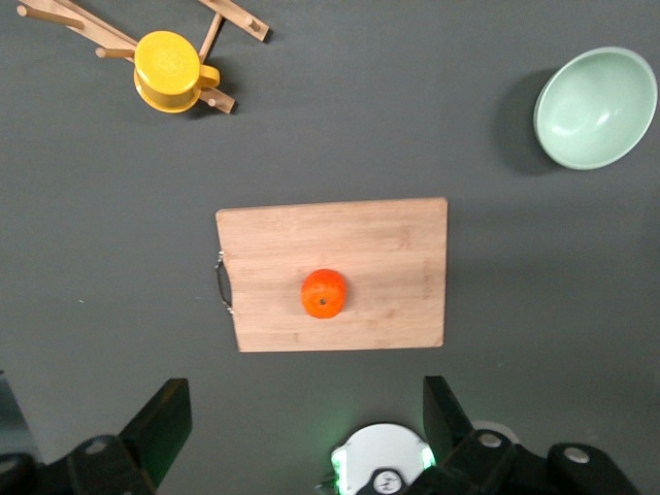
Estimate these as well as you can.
1. Would you say the end effector should go up or down, in its camera view, to point directly at the cutting board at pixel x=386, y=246?
The gripper should go up.
2. Looking at the image, is the cutting board situated on the gripper's left or right?
I'm going with right.
3. Distance of the orange from the gripper fingertips? Roughly is fine.
Something like 392 millimeters.
4. How far does the TCP still need to travel forward to reach the level of the cutting board? Roughly is fine.
The cutting board is 424 millimeters ahead.
